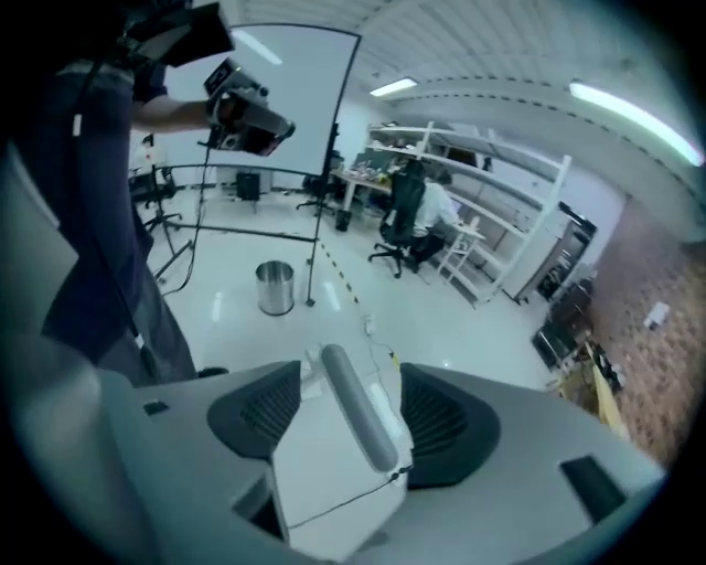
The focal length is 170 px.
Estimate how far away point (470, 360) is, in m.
1.172
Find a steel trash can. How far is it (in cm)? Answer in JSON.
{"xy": [275, 287], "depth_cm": 91.4}
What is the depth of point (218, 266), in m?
1.252
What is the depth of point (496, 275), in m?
2.664
